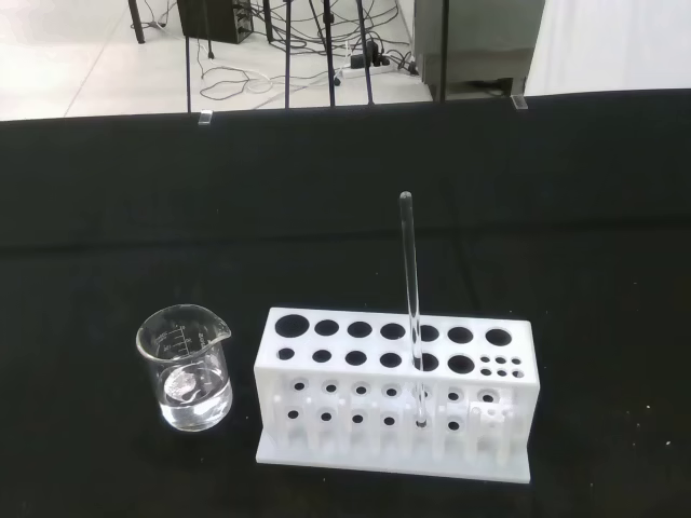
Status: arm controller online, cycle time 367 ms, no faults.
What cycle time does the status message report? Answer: 367 ms
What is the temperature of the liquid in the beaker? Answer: I can't tell the liquid's temperature from a photo.
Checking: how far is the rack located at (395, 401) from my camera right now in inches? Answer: The camera is 20.8 in from the rack located at (395, 401).
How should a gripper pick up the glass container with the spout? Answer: Grip its sides gently and keep it upright.
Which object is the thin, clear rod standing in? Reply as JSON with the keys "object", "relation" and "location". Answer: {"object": "clear rod", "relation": "in", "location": "white rack"}
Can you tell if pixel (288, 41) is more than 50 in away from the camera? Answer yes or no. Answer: yes
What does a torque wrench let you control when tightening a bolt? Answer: It lets you control how much turning force is applied to the bolt.
